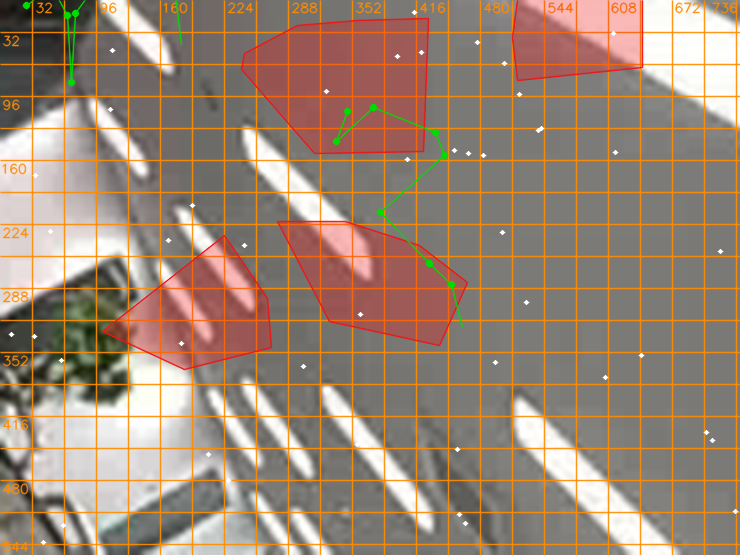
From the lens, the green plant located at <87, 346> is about 23.2ft away.
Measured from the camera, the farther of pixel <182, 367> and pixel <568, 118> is pixel <182, 367>.
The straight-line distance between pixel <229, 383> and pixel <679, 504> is 11.9ft.
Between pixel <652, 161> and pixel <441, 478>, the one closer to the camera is pixel <652, 161>.
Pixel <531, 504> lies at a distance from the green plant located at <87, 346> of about 10.4ft.
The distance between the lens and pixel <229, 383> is 23.5ft.
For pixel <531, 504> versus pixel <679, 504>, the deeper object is pixel <531, 504>.
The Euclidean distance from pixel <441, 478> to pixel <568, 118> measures 9.0ft.
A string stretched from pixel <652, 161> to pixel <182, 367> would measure 14.9ft.
